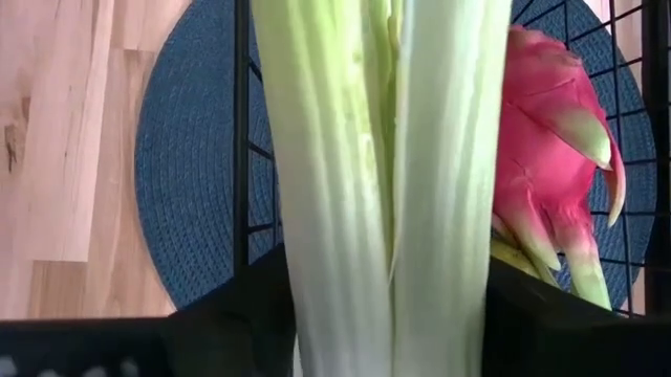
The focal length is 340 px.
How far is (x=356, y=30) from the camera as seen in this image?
0.065 metres

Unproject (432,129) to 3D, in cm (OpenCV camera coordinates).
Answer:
(1.8, -1.1, 6.6)

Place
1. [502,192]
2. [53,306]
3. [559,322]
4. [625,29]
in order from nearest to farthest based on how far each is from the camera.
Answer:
[559,322] < [502,192] < [53,306] < [625,29]

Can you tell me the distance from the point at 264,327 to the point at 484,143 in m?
0.056

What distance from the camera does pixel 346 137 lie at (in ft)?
0.214

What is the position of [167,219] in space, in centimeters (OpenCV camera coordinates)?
(-11.7, 2.1, 22.6)

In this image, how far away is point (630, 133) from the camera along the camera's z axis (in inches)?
10.57

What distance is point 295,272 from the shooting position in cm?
7.1

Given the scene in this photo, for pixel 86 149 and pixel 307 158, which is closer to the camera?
pixel 307 158

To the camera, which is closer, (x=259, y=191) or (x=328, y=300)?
(x=328, y=300)

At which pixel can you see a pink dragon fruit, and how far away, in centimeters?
(545, 157), 16.9 centimeters

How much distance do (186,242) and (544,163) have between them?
0.722ft

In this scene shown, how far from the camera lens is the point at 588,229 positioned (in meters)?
0.185

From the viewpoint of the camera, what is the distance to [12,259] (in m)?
0.213

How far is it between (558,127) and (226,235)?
0.203m

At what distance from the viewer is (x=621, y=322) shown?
44 mm

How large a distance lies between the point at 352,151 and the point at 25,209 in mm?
256

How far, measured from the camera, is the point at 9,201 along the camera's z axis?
21.5 centimetres
